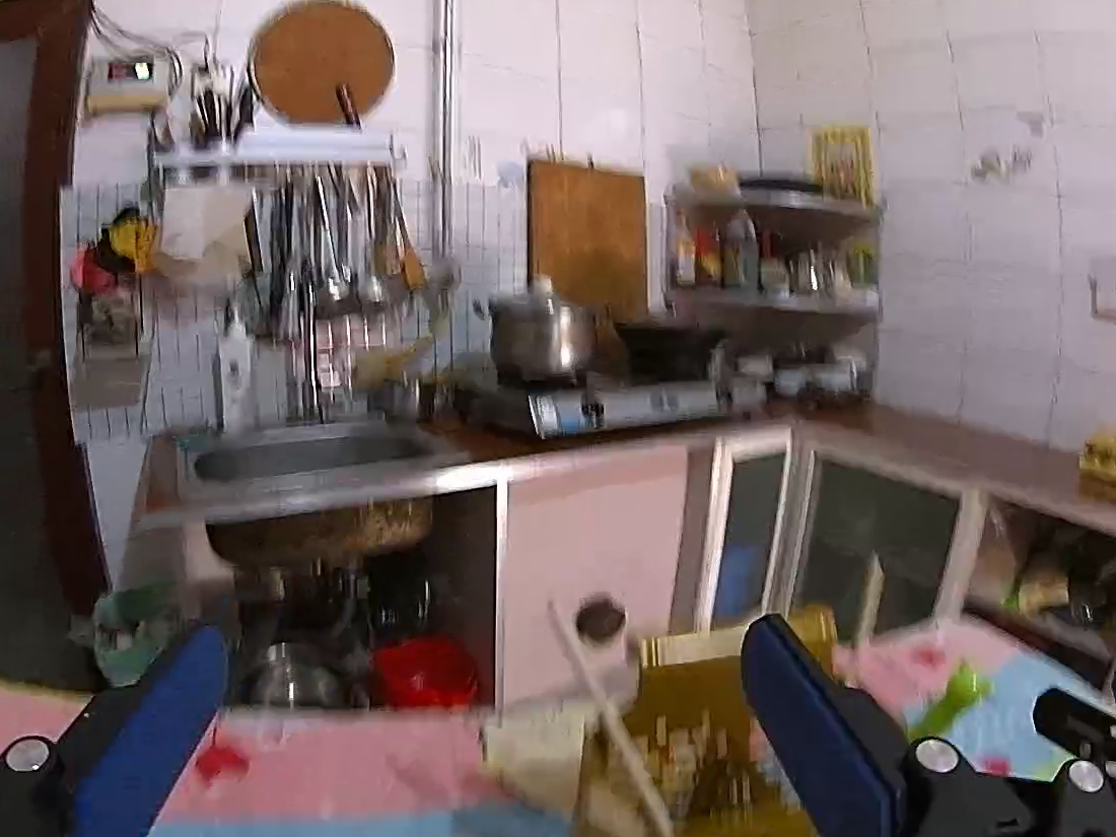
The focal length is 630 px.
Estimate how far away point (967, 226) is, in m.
1.403
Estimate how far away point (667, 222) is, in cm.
192.3
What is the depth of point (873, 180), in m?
1.671
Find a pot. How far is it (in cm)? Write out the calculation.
Pixel: (540, 332)
Endpoints: (491, 331), (596, 326)
Span in the image = √((596 - 491)² + (331 - 326)²) = 105 px
Actual span ≈ 23.2 cm
Depth = focal length × actual span / span in the image = 630 × 23.2 / 105 = 139.2 cm
